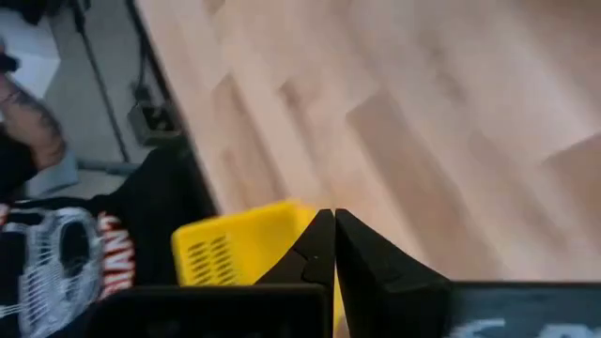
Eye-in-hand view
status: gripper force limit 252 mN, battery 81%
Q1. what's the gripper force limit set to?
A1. the gripper force limit is 252 mN.

Q2. Tell me the distance between the person at <38, 234> and the surface at <402, 40>. (Unit: centimetres) Answer in JSON.
A2. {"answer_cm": 76.2}

Q3. Would you say the surface at <184, 174> lies more than 27 cm from where the camera is? Answer in JSON.
A3. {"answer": true}

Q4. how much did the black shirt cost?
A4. can't tell from the photo

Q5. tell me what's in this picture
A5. a blurry, tilted view of a light wooden surface with a yellow basket by a black gripper, and someone in a black graphic shirt at the left.

Q6. From where this photo was taken, how far away is the surface at <236, 38>? (Unit: centimetres) Answer in JSON.
A6. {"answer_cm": 33.2}

Q7. quick q: the person at <38, 234> under 150 cm from the cam? Answer in JSON.
A7. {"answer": true}

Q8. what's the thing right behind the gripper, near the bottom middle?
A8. a yellow plastic basket

